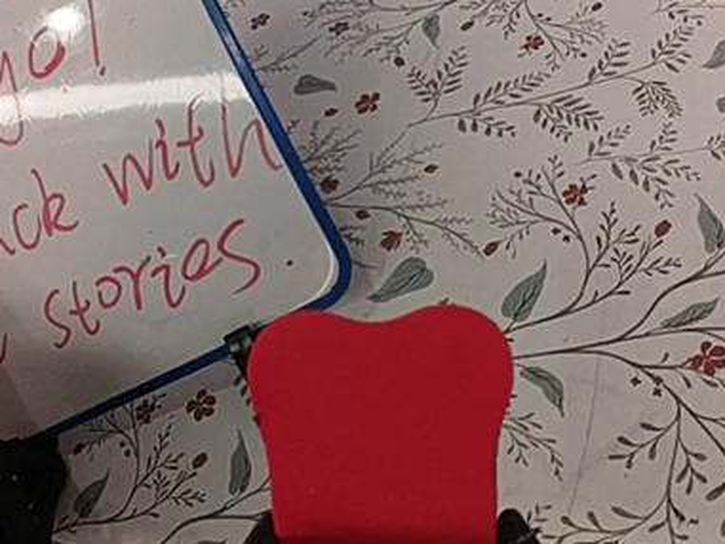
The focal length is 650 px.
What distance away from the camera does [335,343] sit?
0.302 feet

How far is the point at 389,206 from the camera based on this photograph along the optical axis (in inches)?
13.51

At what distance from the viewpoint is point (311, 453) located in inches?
3.51

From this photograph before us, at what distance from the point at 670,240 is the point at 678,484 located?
114mm

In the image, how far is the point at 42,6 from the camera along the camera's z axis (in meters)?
0.260

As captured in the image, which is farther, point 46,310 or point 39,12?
point 46,310

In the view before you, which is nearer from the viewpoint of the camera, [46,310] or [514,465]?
[514,465]

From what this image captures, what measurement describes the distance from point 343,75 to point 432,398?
0.345m

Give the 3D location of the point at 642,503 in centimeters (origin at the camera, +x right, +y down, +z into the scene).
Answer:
(11.1, 9.6, 23.5)

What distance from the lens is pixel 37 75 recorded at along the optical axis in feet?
0.881

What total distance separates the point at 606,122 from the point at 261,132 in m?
0.181

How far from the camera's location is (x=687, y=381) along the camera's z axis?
251 mm

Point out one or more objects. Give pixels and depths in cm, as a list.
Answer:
- floral table [724, 231]: 27.4 cm
- red eraser [377, 459]: 8.8 cm

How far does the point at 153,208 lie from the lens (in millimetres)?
286

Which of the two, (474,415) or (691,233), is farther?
(691,233)

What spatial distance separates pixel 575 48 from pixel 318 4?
0.646 ft

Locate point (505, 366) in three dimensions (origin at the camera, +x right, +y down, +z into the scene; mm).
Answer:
(20, 13, 88)

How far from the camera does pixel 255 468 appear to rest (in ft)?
0.976
